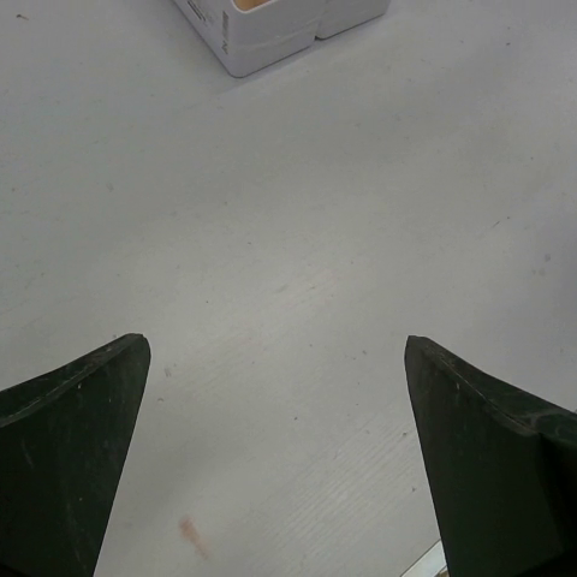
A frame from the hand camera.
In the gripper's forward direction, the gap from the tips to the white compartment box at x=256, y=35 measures 314 mm.
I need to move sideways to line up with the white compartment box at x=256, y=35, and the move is 25 mm left.
